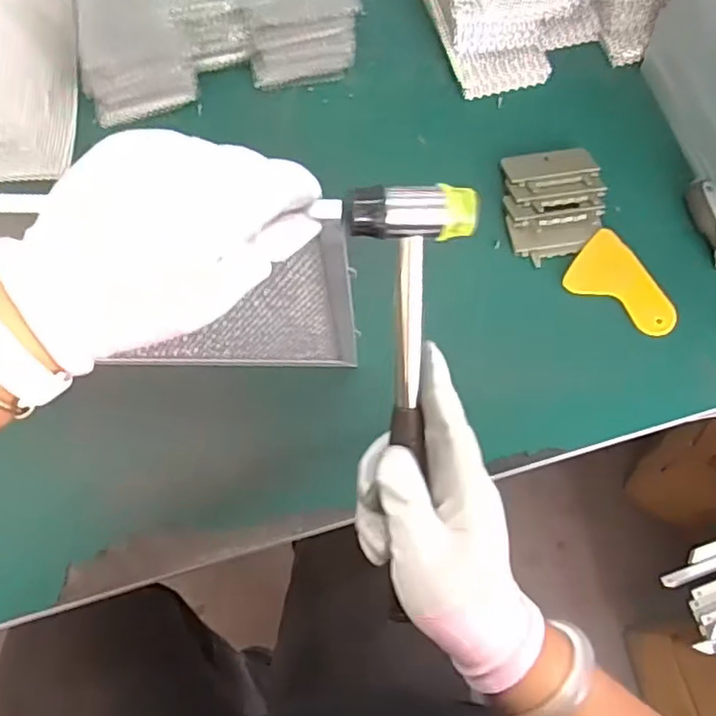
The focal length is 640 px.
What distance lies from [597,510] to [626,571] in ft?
0.388

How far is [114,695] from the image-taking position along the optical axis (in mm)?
627

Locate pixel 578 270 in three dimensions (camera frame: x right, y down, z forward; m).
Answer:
(0.198, -0.079, 0.565)

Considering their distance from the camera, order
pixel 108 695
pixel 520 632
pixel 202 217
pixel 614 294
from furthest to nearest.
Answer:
pixel 108 695 → pixel 614 294 → pixel 520 632 → pixel 202 217

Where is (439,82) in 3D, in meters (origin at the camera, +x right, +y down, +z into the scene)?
(0.083, -0.281, 0.645)

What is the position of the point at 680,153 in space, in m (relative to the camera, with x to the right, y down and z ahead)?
(0.313, -0.199, 0.609)

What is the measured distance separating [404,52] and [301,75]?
0.113 meters

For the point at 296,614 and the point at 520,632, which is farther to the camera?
the point at 296,614

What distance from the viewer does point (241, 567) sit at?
116.5 centimetres

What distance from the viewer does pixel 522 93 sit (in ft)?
2.123

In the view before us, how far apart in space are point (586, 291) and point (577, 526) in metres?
0.790

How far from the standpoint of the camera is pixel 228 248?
28.0 centimetres

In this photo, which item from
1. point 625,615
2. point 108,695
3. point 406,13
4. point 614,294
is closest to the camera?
point 614,294

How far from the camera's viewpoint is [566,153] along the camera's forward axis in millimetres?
605

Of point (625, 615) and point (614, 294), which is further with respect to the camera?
point (625, 615)

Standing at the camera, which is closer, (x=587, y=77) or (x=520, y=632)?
(x=520, y=632)

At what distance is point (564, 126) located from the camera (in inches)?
24.88

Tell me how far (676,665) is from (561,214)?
2.513 feet

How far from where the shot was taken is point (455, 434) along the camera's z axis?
32.2cm

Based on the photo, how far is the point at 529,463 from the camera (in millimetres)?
505

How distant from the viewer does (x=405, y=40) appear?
0.671 meters

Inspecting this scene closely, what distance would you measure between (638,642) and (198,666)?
74.9 cm

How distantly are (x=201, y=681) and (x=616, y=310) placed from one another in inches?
23.28
